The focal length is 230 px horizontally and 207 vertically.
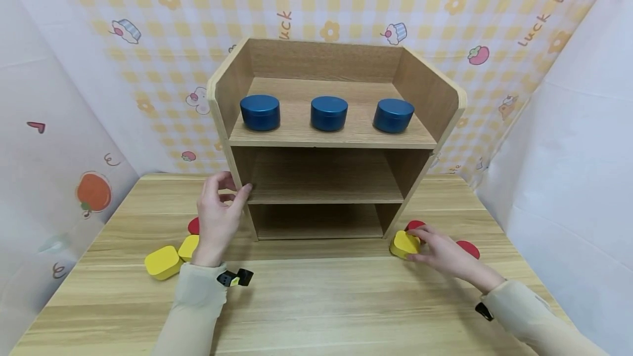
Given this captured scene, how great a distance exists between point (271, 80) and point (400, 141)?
1.019ft

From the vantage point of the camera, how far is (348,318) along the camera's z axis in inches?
17.15

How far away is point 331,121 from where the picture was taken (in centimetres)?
33.6

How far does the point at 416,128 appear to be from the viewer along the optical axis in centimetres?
37.2

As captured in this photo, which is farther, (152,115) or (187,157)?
(187,157)

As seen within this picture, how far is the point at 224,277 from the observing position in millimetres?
356

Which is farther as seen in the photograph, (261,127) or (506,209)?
(506,209)

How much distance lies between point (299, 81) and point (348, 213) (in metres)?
0.364

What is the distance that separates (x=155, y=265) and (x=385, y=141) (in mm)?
490

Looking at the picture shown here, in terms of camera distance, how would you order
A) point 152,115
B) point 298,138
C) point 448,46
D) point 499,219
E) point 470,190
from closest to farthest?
1. point 298,138
2. point 448,46
3. point 152,115
4. point 499,219
5. point 470,190

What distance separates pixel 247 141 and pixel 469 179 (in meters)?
0.711

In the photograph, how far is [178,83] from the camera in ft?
1.613

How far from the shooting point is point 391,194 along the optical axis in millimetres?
456

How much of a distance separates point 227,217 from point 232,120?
16.4cm

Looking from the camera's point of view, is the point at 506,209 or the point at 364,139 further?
the point at 506,209

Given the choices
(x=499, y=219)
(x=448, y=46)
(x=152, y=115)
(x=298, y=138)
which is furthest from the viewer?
(x=499, y=219)

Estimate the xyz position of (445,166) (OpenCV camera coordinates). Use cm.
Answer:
(40.7, -4.3, 74.9)

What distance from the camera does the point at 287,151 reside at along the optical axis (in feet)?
1.742

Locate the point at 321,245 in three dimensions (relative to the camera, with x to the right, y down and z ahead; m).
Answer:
(0.003, 0.176, 0.540)

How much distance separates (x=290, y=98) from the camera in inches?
16.58

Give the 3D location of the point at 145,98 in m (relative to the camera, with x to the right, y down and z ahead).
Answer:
(-0.391, -0.197, 0.515)

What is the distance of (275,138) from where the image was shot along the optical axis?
0.323 meters

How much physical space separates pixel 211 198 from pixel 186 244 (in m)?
0.206
